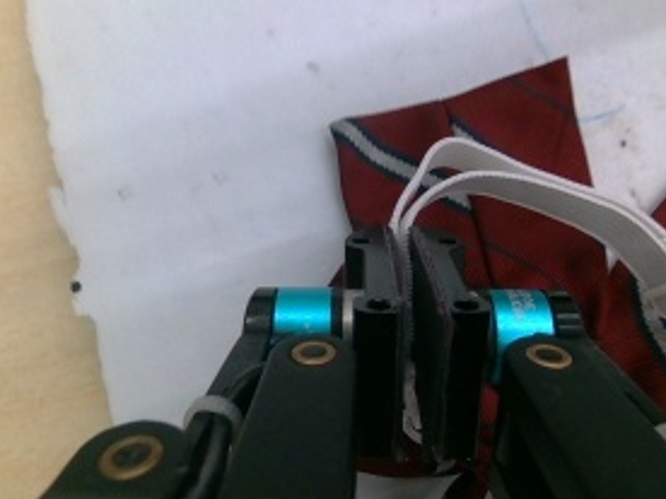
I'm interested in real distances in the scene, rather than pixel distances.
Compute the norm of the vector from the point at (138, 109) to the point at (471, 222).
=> 9.7 centimetres
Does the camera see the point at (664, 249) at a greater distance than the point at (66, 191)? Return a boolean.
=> false
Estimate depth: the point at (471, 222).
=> 12.0 centimetres
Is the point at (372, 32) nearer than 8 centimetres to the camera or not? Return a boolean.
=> false
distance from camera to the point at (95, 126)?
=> 14.9 centimetres
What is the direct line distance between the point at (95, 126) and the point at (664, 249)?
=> 14.4 centimetres
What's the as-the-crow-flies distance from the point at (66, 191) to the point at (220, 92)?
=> 5.1 centimetres
